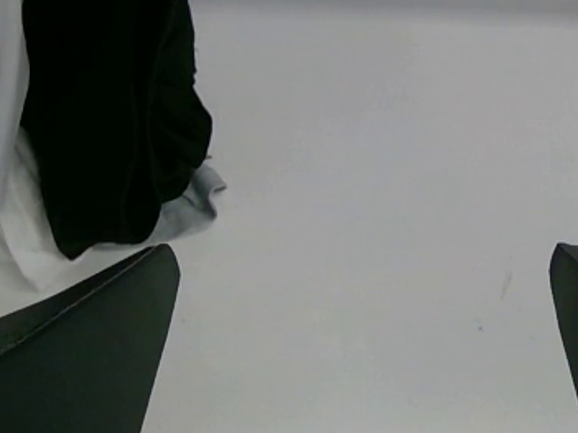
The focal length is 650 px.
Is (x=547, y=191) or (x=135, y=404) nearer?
(x=135, y=404)

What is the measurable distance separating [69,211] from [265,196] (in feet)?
0.474

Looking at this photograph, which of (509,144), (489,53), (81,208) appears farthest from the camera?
(489,53)

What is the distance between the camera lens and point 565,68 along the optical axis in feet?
1.941

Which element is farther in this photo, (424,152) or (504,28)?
(504,28)

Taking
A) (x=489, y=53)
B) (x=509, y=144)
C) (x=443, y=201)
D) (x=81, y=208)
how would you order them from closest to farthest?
(x=81, y=208), (x=443, y=201), (x=509, y=144), (x=489, y=53)

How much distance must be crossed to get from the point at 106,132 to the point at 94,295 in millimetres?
237

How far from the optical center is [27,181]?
1.255 ft

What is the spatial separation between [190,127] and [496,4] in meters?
0.361

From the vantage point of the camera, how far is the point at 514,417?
41.7 cm

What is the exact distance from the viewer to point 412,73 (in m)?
0.558

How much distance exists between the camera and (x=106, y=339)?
118 millimetres

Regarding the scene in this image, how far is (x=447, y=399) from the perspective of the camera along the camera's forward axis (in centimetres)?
41.7

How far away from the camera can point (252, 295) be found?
1.429 feet

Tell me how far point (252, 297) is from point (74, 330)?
0.331 meters

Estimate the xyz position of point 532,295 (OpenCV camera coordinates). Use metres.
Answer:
(0.180, 0.059, 0.464)

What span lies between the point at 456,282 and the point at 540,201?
0.113 metres

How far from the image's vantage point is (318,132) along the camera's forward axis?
51.1 cm

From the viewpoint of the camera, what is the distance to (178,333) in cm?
41.8

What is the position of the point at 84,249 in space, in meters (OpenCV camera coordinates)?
(-0.119, 0.019, 0.398)

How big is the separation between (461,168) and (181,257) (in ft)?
0.759

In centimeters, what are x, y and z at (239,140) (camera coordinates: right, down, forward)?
(-3.6, -5.8, 49.6)

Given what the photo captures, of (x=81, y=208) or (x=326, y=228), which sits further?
(x=326, y=228)
